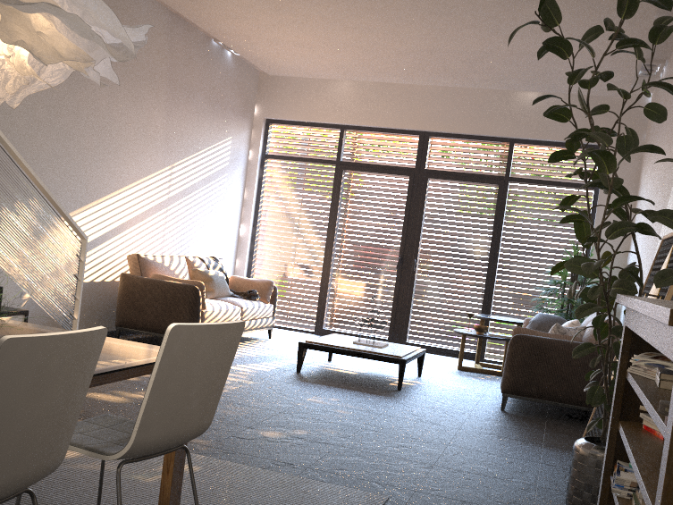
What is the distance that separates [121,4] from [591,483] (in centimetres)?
621

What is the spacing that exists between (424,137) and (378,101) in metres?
0.79

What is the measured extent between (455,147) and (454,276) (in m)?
1.71

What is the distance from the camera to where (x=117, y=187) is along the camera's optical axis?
26.4 feet

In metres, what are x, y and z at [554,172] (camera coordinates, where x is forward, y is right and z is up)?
(10.20, 2.78, 1.02)

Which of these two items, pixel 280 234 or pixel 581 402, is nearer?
pixel 581 402

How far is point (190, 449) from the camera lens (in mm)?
4353

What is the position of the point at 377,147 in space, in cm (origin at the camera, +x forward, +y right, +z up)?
(1085, 56, 143)

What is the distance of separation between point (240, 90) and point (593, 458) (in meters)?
7.84

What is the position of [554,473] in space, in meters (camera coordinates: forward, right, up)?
(4.90, 1.36, -1.37)

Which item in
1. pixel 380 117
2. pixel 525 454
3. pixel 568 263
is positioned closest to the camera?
pixel 568 263

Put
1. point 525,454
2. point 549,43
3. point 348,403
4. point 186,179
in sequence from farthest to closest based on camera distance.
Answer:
point 186,179 → point 348,403 → point 525,454 → point 549,43

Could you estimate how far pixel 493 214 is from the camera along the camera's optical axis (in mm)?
10397

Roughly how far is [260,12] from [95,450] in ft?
20.1

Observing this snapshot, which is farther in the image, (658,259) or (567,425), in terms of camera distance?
(567,425)

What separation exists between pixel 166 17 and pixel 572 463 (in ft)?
21.4

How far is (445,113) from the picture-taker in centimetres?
1044

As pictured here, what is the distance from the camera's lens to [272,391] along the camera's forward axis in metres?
6.34

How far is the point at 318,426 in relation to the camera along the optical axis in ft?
17.4

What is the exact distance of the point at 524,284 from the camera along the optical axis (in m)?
10.3

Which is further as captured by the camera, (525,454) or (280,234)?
(280,234)

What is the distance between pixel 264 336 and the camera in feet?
32.7

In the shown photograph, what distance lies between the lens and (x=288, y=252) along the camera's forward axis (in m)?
11.2
